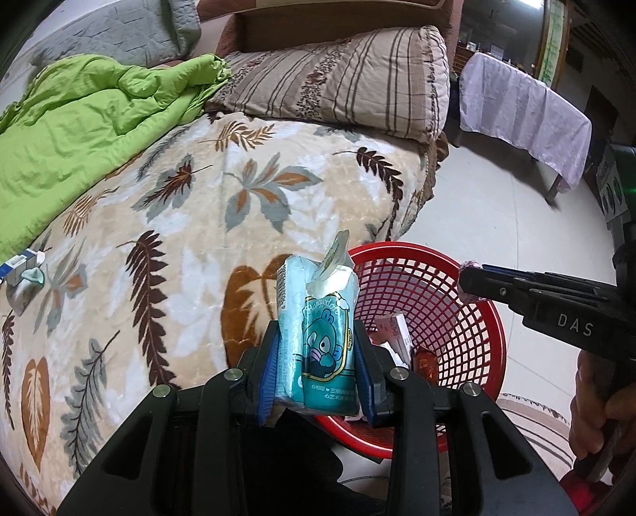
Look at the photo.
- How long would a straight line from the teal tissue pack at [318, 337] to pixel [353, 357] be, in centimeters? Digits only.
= 1.7
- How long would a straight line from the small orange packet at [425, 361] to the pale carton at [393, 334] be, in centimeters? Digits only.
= 5.7
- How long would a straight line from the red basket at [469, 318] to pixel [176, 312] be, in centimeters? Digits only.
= 30.7
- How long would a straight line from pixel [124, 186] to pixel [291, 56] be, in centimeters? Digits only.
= 55.0
